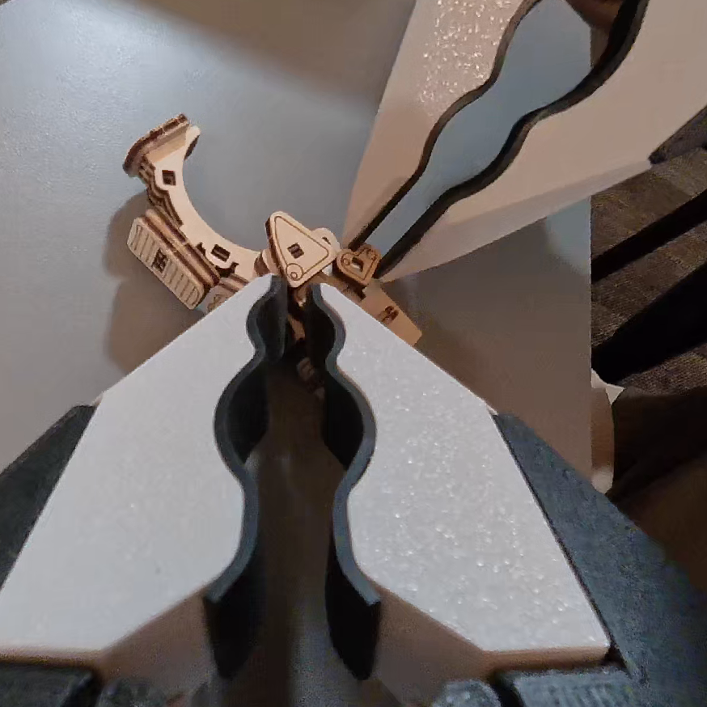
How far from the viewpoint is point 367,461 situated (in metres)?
0.09

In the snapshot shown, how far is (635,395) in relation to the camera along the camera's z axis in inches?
14.56

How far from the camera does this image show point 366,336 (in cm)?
11.4

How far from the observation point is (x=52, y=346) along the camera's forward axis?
0.14 m

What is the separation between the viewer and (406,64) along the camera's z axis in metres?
0.14

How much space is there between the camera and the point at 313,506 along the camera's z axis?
163mm

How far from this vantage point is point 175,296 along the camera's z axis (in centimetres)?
16.4

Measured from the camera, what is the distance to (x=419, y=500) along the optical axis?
82 mm

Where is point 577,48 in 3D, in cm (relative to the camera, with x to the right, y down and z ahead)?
(10.2, -14.1, 31.0)

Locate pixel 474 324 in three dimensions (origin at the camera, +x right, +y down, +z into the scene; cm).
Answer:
(3.8, -0.9, 21.3)

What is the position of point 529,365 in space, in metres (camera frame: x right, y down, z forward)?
(0.057, 0.004, 0.219)

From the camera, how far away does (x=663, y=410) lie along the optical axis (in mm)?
342
